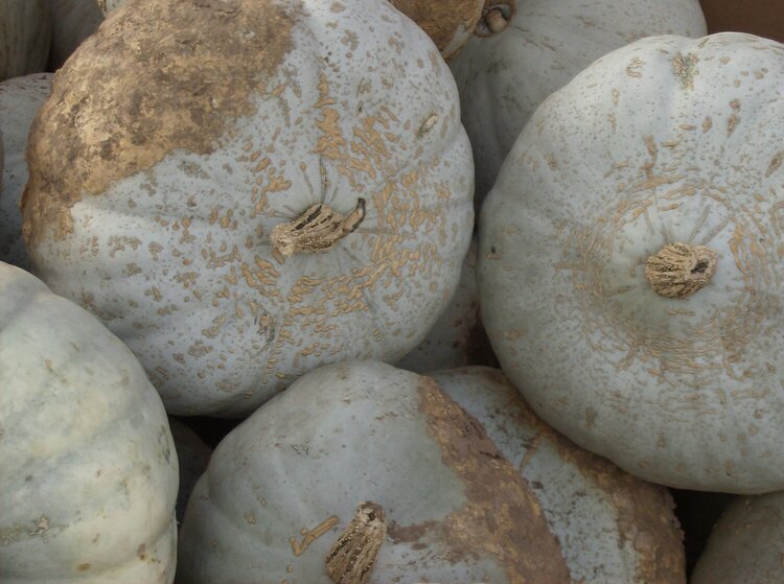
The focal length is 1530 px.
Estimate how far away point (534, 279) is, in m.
1.070
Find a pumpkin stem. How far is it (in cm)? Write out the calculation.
Location: (315, 230)
Edge pixels: (272, 247), (364, 211)
Apparent span = sqrt((364 - 272)**2 + (247 - 211)**2) = 99 px
Real span ~ 6.6 cm
Depth = focal length * real span / apparent span = 1530 * 6.6 / 99 = 102.0 cm
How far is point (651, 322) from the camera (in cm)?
101.1
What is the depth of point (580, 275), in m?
1.041
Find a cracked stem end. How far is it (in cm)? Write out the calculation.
Location: (681, 270)
Edge pixels: (646, 277), (717, 259)
Apparent span = sqrt((717 - 646)**2 + (277 - 259)**2) = 73 px
Real span ~ 4.7 cm
Depth = focal length * real span / apparent span = 1530 * 4.7 / 73 = 98.5 cm
